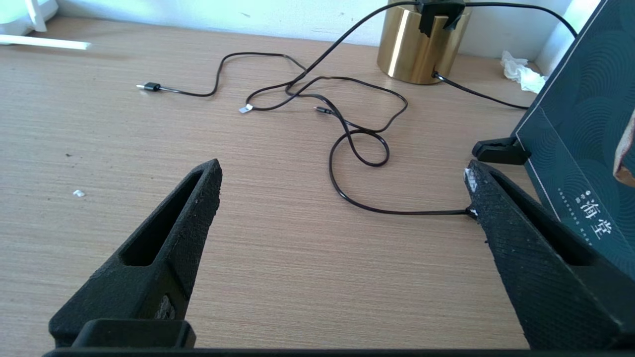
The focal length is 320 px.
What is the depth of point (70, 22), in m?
0.566
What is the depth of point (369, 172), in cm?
37.9
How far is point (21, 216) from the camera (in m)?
0.310
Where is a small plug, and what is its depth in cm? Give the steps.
Location: (151, 86)
Opposite edges: (136, 85), (160, 87)
Span in pixels = √((160 − 136)² + (87 − 85)²) = 24 px
Real span ≈ 3.6 cm
Distance = focal length × real span ÷ span in pixels = 320 × 3.6 ÷ 24 = 48.0 cm
